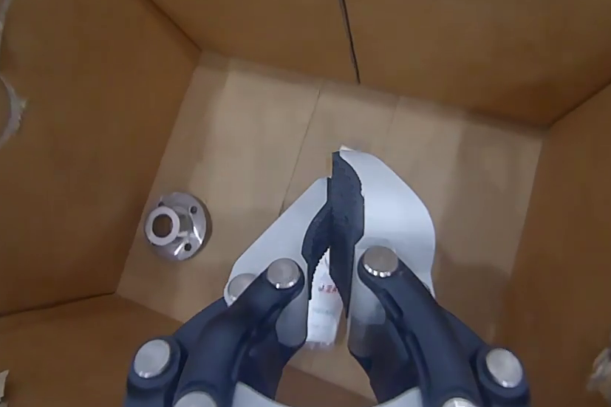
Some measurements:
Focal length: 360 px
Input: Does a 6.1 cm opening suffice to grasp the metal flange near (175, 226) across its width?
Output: Yes.
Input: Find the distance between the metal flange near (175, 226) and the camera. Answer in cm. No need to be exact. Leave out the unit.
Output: 27
